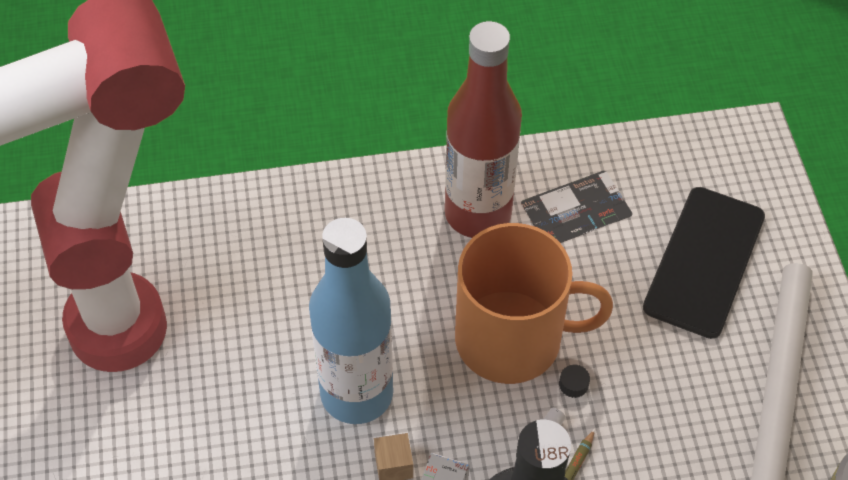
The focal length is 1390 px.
What's the camera depth reading for the phone at pixel (704,262), in millimetres? -> 1199 millimeters.
Which has the lower depth value, the cube at pixel (393,457) or the surface at (345,39)? -> The cube at pixel (393,457).
What distance separates the bottle at pixel (482,137) from the camera, in millimetres? -> 1103 millimeters.
Find the depth of the surface at (663,276). In millimetres, please. -> 1191 millimeters.
I need the actual distance from the phone at pixel (704,262) to the surface at (282,384), not the on-screen one. In millimetres, please. -> 375 millimeters.
